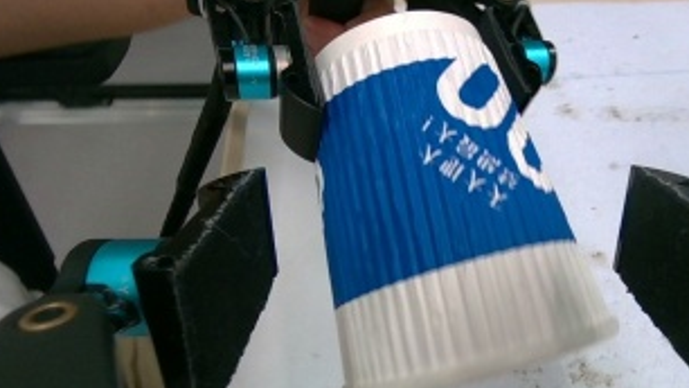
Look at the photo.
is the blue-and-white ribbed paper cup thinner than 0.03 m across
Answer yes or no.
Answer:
no
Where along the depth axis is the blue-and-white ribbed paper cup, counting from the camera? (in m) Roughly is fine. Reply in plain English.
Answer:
The camera's distance to the blue-and-white ribbed paper cup comes out to 0.10 m.
